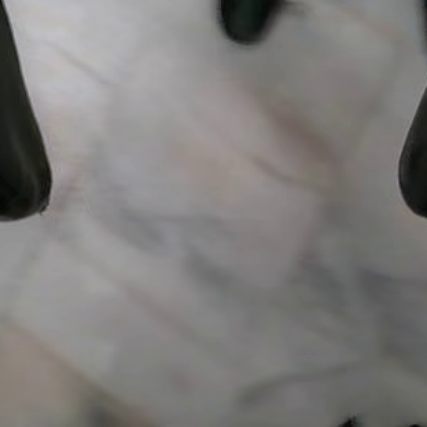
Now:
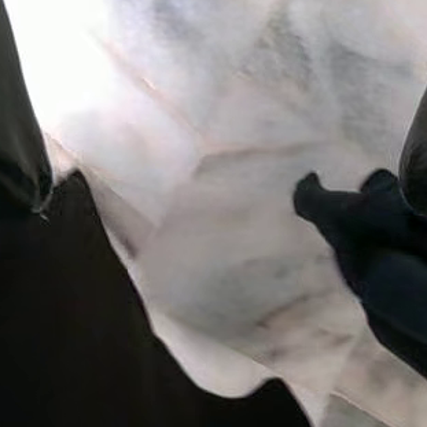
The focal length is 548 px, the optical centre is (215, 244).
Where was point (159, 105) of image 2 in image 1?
[197, 345]
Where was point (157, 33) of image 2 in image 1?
[190, 282]
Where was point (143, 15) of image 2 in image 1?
[176, 269]
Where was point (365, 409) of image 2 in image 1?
out of view
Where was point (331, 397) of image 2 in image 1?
out of view
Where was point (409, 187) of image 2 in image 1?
on the gripper
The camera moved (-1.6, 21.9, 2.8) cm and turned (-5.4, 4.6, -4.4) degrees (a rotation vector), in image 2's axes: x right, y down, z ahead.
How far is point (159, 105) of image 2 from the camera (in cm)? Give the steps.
Same point in image 1: (197, 345)
Lens distortion: small
Corrected for the turn = (197, 345) rotated by (5.4, -4.6, 4.4) degrees = (148, 290)
Shift in y = 290 - 105 = 185 px
Pixels from centre = 290 - 244 = 46 px
Depth = (focal length * move down - pixels from centre * move ahead) / shift = (548 * 21.9 - 46 * 2.8) / 185 = (12001.2 - 128.8) / 185 = 11872.4 / 185 = 64.2 cm
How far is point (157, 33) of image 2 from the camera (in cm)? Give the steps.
Same point in image 1: (190, 282)
Lens distortion: small
Corrected for the turn = (190, 282) rotated by (5.4, -4.6, 4.4) degrees = (145, 227)
Shift in y = 227 - 33 = 194 px
Pixels from centre = 227 - 244 = -17 px
Depth = (focal length * move down - pixels from centre * move ahead) / shift = (548 * 21.9 - (-17) * 2.8) / 194 = (12001.2 - (-47.6)) / 194 = 12048.8 / 194 = 62.1 cm
